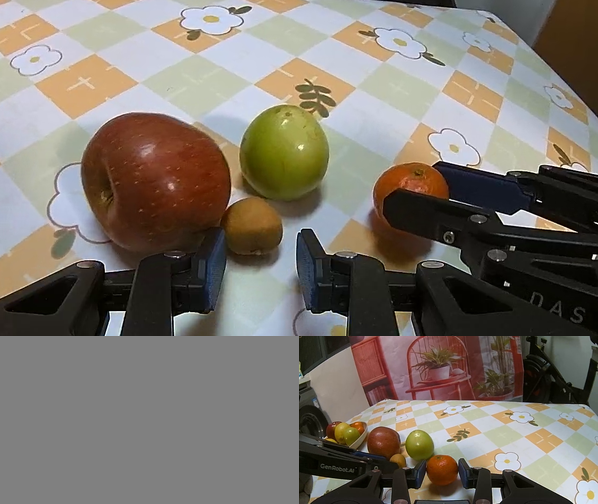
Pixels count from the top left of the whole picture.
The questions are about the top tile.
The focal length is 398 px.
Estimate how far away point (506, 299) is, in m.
0.070
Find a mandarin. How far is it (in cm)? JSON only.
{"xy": [412, 184], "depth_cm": 17.7}
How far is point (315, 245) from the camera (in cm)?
12.8
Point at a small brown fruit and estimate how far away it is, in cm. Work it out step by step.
Pixel: (253, 226)
Opposite edges: (252, 197), (252, 256)
Apparent size = 256 - 197 = 59 px
True size: about 2.7 cm
Distance = focal length * true size / apparent size = 398 * 2.7 / 59 = 18.2 cm
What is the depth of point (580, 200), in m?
0.140
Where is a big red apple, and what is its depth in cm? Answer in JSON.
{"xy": [156, 181], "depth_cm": 14.4}
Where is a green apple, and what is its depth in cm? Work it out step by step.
Pixel: (283, 151)
Opposite edges: (284, 104), (284, 201)
Apparent size = 201 - 104 = 97 px
True size: about 4.8 cm
Distance = focal length * true size / apparent size = 398 * 4.8 / 97 = 19.7 cm
